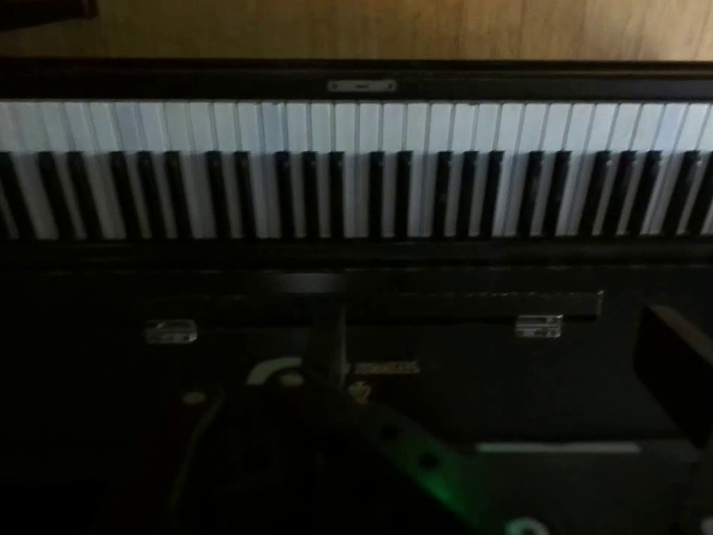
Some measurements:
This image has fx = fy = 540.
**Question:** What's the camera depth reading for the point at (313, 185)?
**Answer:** 0.563 m.

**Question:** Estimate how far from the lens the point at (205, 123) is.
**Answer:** 0.547 m.

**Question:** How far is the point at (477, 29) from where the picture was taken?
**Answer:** 1.212 m.

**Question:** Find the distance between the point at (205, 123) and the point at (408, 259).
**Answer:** 0.250 m.

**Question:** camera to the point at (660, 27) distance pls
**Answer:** 1.192 m.

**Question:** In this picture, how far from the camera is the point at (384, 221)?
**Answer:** 0.585 m.

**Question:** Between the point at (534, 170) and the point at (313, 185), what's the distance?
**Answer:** 0.227 m.

